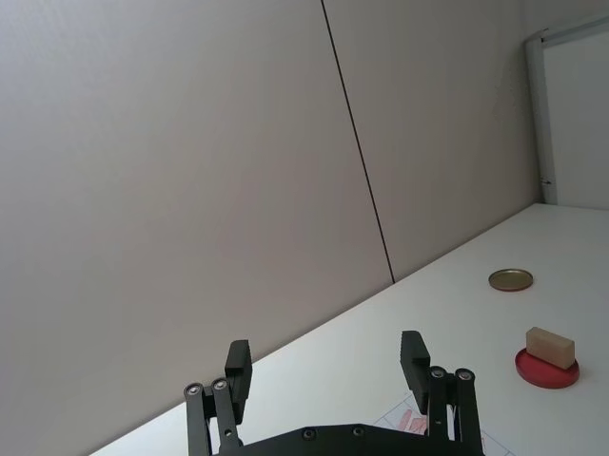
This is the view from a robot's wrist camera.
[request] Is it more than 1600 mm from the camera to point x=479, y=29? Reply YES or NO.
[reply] NO
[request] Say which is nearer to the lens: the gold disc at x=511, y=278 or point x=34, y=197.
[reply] point x=34, y=197
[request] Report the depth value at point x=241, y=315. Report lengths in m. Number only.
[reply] 0.555
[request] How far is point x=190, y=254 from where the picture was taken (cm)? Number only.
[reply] 51.1
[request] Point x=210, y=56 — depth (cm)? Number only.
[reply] 49.4
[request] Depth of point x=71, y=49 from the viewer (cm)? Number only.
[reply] 42.4
